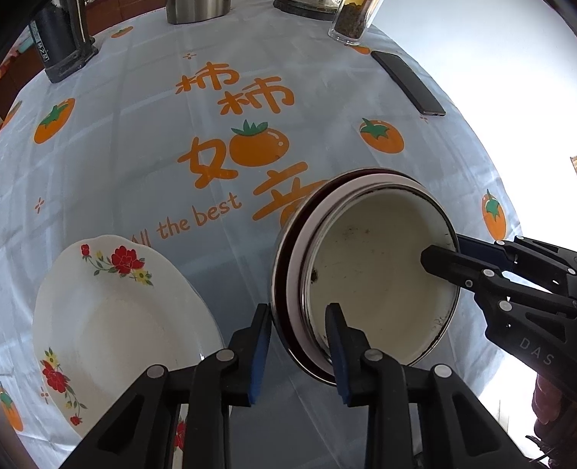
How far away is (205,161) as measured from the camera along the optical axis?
19.7 centimetres

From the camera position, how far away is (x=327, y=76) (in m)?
0.264

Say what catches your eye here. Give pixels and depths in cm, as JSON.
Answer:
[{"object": "worktop", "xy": [141, 158], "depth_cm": 18.8}, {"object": "flowered plate", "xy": [115, 323], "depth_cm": 13.2}]

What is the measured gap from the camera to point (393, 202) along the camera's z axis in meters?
0.123

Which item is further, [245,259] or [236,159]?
[236,159]

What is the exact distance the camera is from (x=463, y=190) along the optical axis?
0.839ft

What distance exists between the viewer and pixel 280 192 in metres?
0.200

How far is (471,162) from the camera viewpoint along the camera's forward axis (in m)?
0.282

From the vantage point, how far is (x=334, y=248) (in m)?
0.139

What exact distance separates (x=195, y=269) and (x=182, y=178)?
0.082 m

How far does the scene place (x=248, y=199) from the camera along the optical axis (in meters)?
0.194

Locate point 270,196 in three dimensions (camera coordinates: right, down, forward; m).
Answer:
(-0.016, -0.032, 0.198)

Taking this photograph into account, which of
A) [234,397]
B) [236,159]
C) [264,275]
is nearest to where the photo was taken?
[234,397]

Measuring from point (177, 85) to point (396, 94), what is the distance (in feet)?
0.999

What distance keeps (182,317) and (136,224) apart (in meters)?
0.098

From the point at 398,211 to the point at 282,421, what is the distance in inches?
7.14

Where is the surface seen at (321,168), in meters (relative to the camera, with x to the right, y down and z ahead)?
(0.031, -0.063, 0.216)

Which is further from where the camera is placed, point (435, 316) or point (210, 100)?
point (210, 100)
